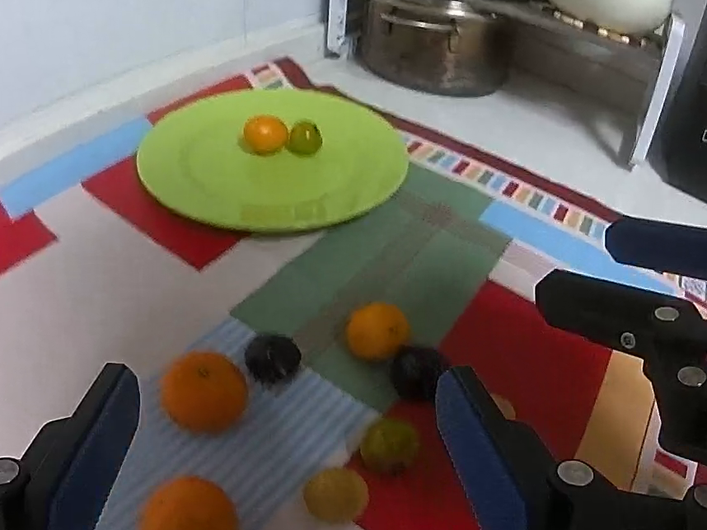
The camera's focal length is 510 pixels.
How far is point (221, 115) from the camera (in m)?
0.462
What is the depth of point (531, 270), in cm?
32.5
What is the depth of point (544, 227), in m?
0.363
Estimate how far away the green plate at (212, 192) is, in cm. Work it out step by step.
Real size ~ 21.7 cm
Edge pixels: (135, 161), (408, 161)
Size in pixels = 408 - 135 = 273 px
Distance = focal length * real size / size in pixels = 510 * 21.7 / 273 = 40.5 cm
